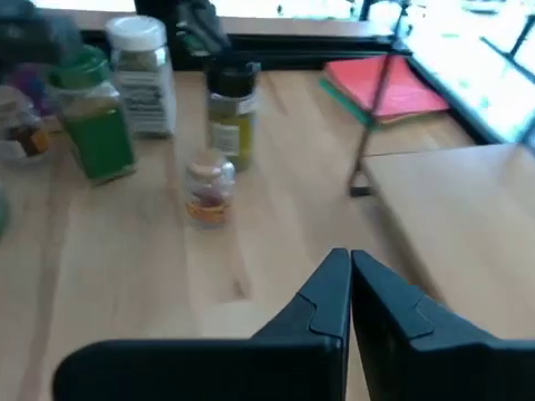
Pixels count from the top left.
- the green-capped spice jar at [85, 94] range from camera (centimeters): 26.2
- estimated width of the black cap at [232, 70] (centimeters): 4.0
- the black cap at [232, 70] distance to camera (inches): 11.5
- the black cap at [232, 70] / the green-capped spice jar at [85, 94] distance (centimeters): 10.9
